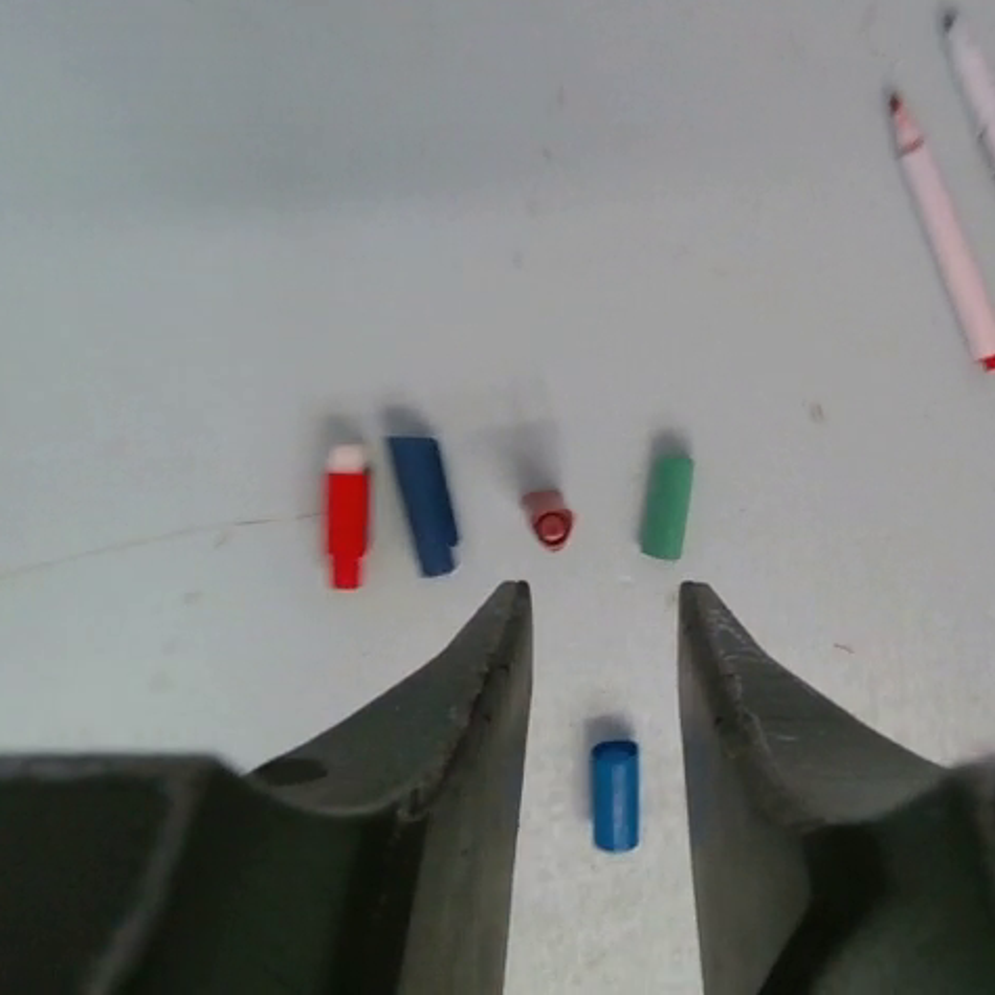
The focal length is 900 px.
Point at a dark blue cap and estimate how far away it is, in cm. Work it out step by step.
Position in the image: (419, 470)
Edge pixels: (410, 436), (445, 572)
Size in the image = √((445 − 410)² + (572 − 436)²) = 140 px
True size ≈ 4.0 cm
Distance = focal length × true size / size in the image = 900 × 4.0 / 140 = 25.7 cm
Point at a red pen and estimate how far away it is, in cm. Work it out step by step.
Position in the image: (344, 466)
Edge pixels: (347, 445), (347, 589)
Size in the image = 589 − 445 = 144 px
True size ≈ 4.1 cm
Distance = focal length × true size / size in the image = 900 × 4.1 / 144 = 25.6 cm
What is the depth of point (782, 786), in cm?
6.7
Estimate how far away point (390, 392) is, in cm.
25.7
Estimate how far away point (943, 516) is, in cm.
29.2
